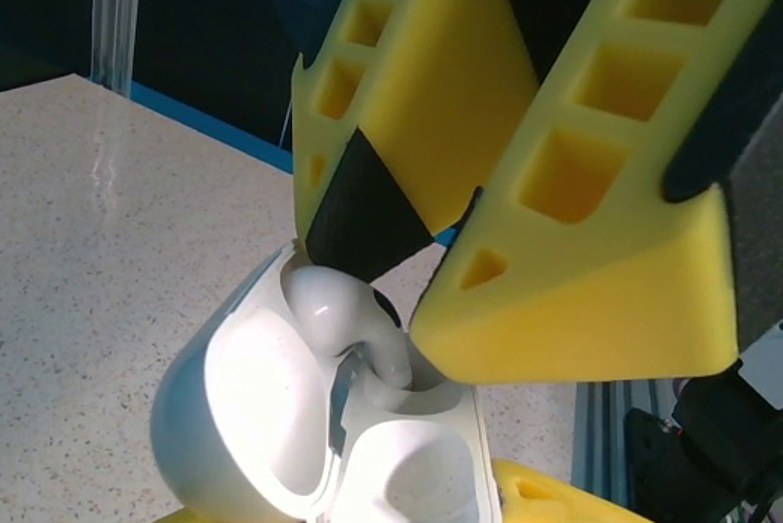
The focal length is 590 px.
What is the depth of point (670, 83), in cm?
6.1
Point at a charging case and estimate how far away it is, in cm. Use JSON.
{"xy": [276, 434], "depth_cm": 6.8}
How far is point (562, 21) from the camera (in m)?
0.107
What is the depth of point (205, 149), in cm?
70.3
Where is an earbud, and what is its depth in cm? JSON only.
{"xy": [336, 309], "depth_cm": 8.3}
